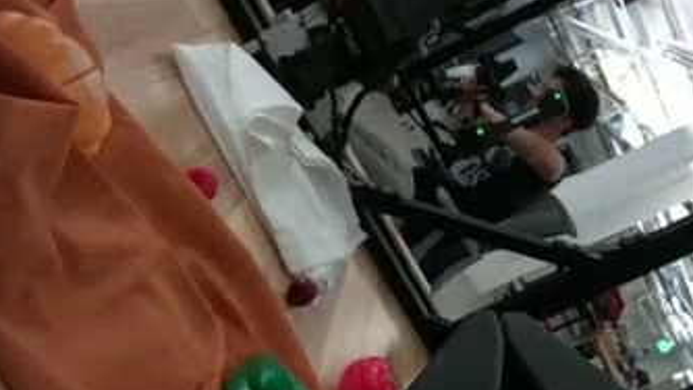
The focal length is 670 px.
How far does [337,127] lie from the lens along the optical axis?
2.773ft

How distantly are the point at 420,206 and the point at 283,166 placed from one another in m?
0.26

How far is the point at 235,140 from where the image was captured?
1.875ft

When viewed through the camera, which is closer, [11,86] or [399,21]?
[11,86]

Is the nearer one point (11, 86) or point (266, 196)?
point (11, 86)

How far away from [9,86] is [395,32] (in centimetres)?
52.2

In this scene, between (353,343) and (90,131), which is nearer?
(90,131)

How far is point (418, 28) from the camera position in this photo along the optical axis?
0.78 meters

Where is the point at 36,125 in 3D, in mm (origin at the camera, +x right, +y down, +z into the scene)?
(-124, -28, 295)

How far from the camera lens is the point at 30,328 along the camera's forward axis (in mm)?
285

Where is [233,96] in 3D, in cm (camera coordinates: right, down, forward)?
(-9.3, -8.3, 59.7)

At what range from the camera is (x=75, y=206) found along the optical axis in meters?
0.34

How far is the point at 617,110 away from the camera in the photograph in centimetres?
442.9

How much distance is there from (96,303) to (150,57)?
0.27 meters

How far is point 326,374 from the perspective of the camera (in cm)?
55.7

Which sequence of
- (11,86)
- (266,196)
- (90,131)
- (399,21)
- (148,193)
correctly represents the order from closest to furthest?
1. (11,86)
2. (90,131)
3. (148,193)
4. (266,196)
5. (399,21)

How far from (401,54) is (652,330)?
4060 mm

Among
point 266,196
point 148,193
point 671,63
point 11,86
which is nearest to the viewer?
point 11,86

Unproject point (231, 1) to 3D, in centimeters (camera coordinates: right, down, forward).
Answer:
(-12.4, -21.5, 78.8)

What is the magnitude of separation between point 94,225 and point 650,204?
12.629 feet

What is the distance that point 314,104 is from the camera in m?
0.82

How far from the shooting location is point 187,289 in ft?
1.26

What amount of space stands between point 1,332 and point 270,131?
368 mm
